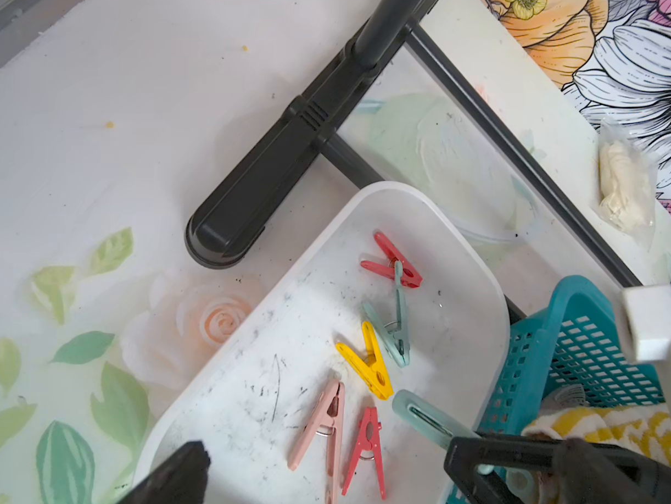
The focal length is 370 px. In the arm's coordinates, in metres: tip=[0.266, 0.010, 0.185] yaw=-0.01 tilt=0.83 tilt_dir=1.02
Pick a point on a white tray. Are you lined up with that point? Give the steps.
White tray: at (227, 408)
Where the gripper would land if it went straight down: (257, 390)
Offset right in the image ≈ -0.019 m
Offset up in the image ≈ -0.009 m
Image right, in the arm's axes = (cos(yaw), sin(yaw)) = (cos(-0.01), sin(-0.01)) = (1.000, -0.010)
Image up, in the arm's axes = (-sin(yaw), cos(yaw)) = (0.010, 1.000)
Move = offset right × image right + offset up × image up = -0.019 × (1.000, -0.010) + (-0.009) × (0.010, 1.000) = (-0.019, -0.009) m
New position = tip + move = (0.266, 0.010) + (-0.019, -0.009) = (0.247, 0.001) m
Distance to move = √((-0.019)² + (-0.009)²) = 0.021 m
Lined up (within 0.02 m)? 0.021 ≥ 0.02, so no
